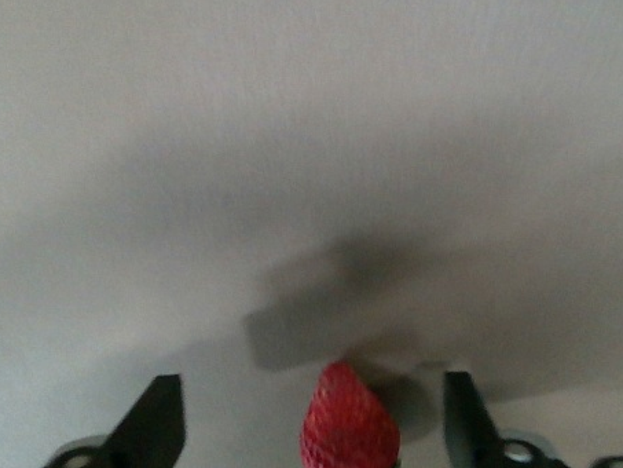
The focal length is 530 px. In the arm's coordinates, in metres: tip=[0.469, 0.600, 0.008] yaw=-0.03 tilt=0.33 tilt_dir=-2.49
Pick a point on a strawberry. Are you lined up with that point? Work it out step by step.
Strawberry: pixel (350, 432)
Spot straight below the gripper: (313, 388)
Error right in the image ≈ 0.017 m
Error up in the image ≈ 0.005 m (as if seen from straight overhead; perspective puts the point's pixel below the landing spot)
Image right, in the arm's axes = (cos(yaw), sin(yaw)) = (cos(-0.03), sin(-0.03)) = (1.000, -0.030)
Image up, in the arm's axes = (-sin(yaw), cos(yaw)) = (0.030, 1.000)
Move = error right × image right + error up × image up = 0.017 × (1.000, -0.030) + 0.005 × (0.030, 1.000) = (0.017, 0.004) m
New position = tip + move = (0.469, 0.600) + (0.017, 0.004) = (0.486, 0.604) m
Distance to move = √(0.017² + 0.004²) = 0.017 m
Lined up (within 0.02 m)? 0.017 < 0.02, so yes
